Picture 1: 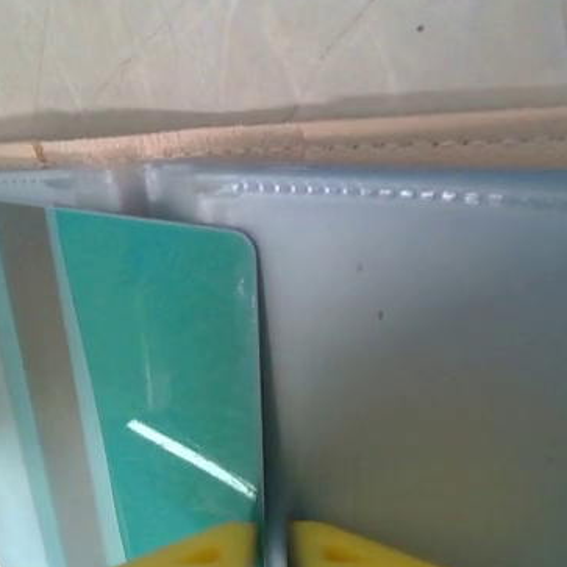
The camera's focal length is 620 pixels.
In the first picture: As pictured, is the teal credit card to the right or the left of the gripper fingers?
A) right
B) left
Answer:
B
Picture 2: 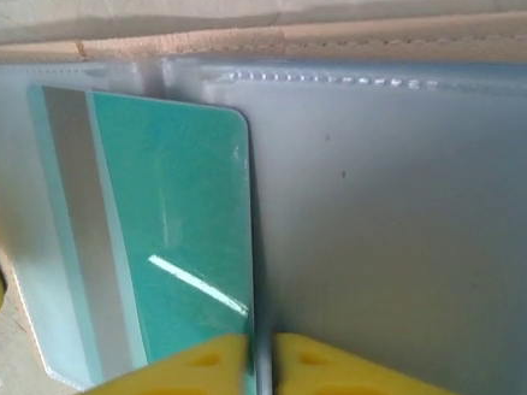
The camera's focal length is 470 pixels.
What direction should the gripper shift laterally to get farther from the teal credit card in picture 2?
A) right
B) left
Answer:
A
